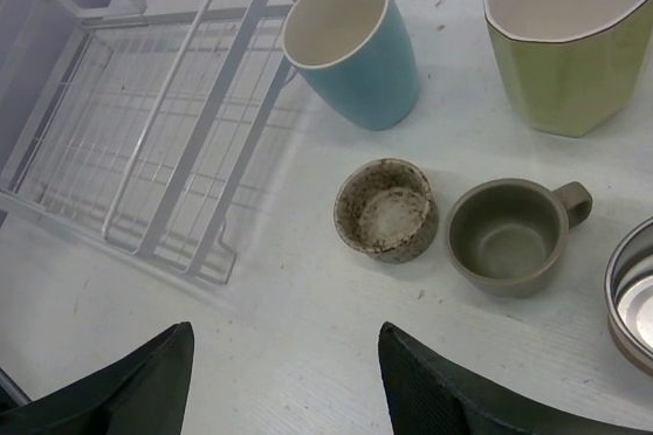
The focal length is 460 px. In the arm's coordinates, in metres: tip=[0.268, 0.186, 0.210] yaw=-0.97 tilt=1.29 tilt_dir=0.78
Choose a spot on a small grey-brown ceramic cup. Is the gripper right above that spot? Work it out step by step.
Small grey-brown ceramic cup: pixel (508, 227)
Spot straight below the gripper: (440, 381)
Gap right in the picture ≈ 0.059 m
Gap up in the picture ≈ 0.095 m
Picture right, in the arm's axes = (cos(yaw), sin(yaw)) = (cos(-0.97), sin(-0.97)) = (0.565, -0.825)
Picture up, in the arm's axes = (-sin(yaw), cos(yaw)) = (0.825, 0.565)
Move = gap right × picture right + gap up × picture up = 0.059 × (0.565, -0.825) + 0.095 × (0.825, 0.565) = (0.112, 0.005) m
Target = tip + move = (0.268, 0.186) + (0.112, 0.005) = (0.380, 0.191) m
Length of the move = √(0.112² + 0.005²) = 0.112 m
Lined up (within 0.02 m)? 0.112 ≥ 0.02, so no
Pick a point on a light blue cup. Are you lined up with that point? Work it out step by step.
Light blue cup: pixel (355, 20)
Spot straight below the gripper: (440, 381)
Gap right in the picture ≈ -0.012 m
Gap up in the picture ≈ 0.253 m
Picture right, in the arm's axes = (cos(yaw), sin(yaw)) = (cos(-0.97), sin(-0.97)) = (0.565, -0.825)
Picture up, in the arm's axes = (-sin(yaw), cos(yaw)) = (0.825, 0.565)
Move = gap right × picture right + gap up × picture up = -0.012 × (0.565, -0.825) + 0.253 × (0.825, 0.565) = (0.202, 0.153) m
Target = tip + move = (0.268, 0.186) + (0.202, 0.153) = (0.470, 0.339) m
Length of the move = √(0.202² + 0.153²) = 0.253 m
Lined up (within 0.02 m)? 0.253 ≥ 0.02, so no
